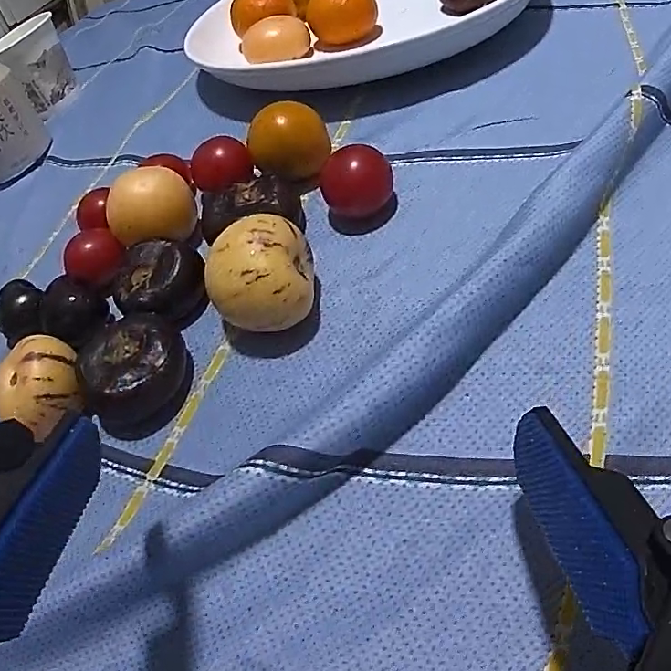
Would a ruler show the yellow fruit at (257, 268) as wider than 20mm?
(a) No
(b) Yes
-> b
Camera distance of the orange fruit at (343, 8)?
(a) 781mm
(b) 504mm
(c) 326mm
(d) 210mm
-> c
